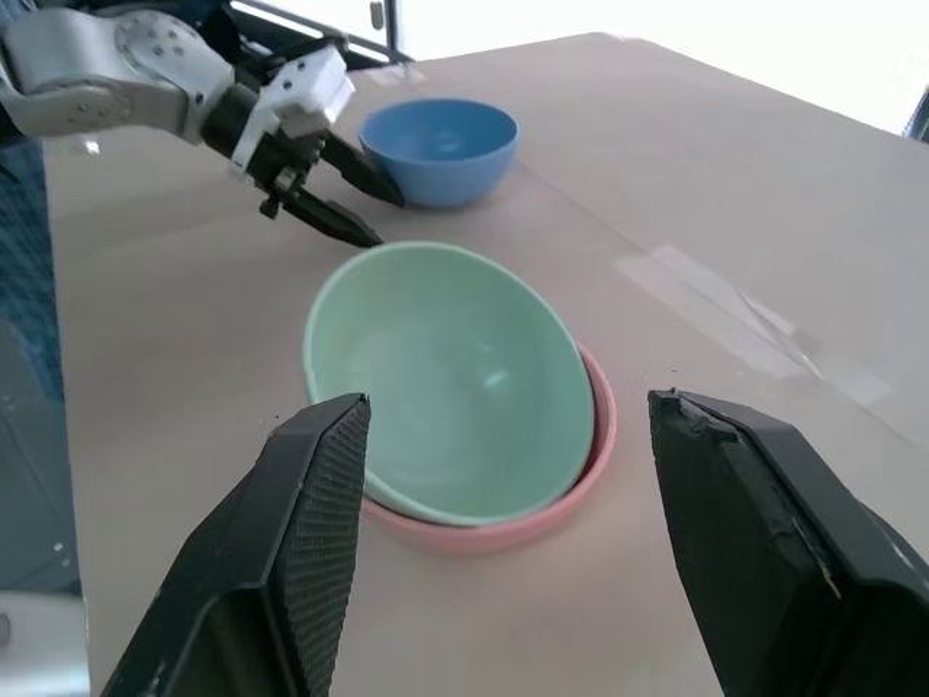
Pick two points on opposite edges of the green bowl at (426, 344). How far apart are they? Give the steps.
Physical size: about 13.5 cm
Edge pixels: (370, 251), (528, 513)
Size in the image = sqrt((528 - 370)^2 + (513 - 251)^2) = 306 px
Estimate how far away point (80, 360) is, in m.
0.35
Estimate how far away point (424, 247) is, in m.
0.27
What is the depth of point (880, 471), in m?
0.30
